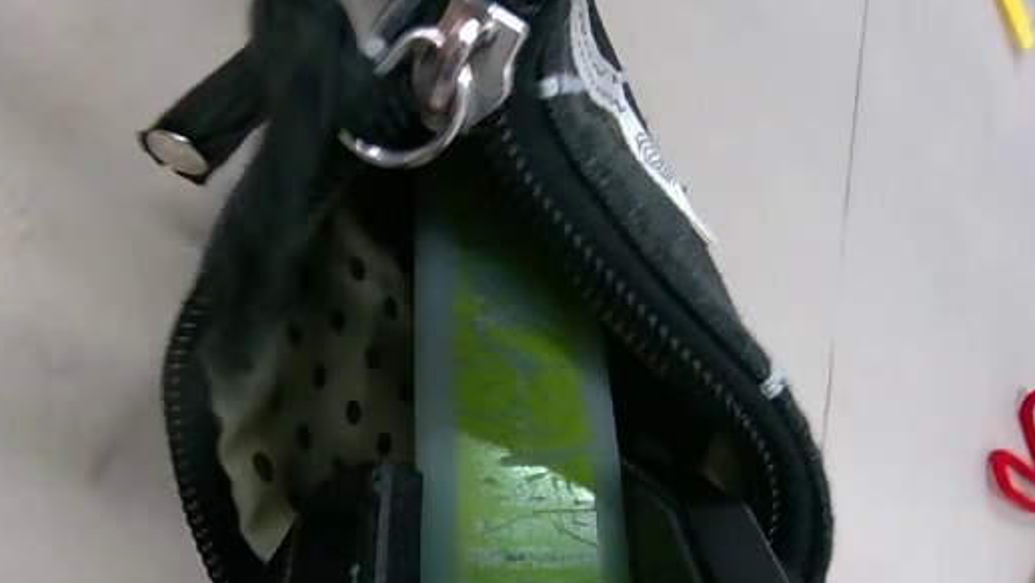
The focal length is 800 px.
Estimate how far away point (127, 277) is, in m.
0.14
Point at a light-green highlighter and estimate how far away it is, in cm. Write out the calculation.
Pixel: (521, 461)
Opposite edges: (418, 431), (613, 421)
Apparent size = sqrt((613 - 418)^2 + (431 - 421)^2) = 195 px
True size: about 2.2 cm
Depth = focal length * true size / apparent size = 800 * 2.2 / 195 = 9.0 cm
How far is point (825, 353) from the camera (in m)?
0.29
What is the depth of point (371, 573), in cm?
7.0
